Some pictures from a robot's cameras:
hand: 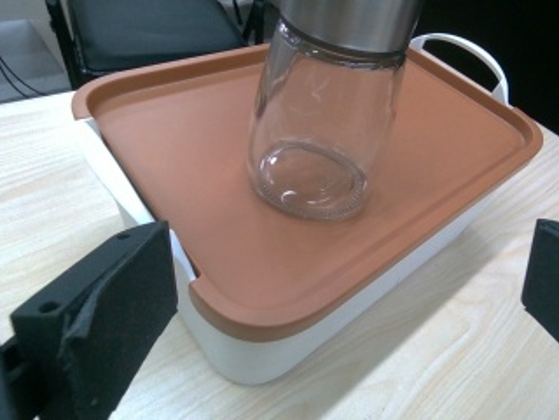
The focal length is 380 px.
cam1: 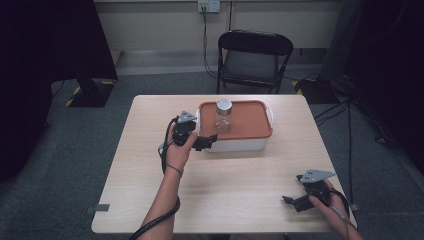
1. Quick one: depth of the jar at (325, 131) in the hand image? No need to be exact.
153 millimeters
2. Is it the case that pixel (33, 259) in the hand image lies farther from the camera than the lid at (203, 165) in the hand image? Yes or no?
Yes
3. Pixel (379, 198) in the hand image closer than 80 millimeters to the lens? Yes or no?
No
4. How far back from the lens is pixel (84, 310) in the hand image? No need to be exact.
64 millimeters
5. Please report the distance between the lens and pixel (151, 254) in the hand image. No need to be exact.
85 millimeters
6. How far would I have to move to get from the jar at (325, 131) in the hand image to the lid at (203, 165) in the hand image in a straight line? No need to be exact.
71 millimeters
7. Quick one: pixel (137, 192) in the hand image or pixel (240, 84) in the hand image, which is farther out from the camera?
Pixel (240, 84) in the hand image
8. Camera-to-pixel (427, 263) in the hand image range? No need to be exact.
283 millimeters
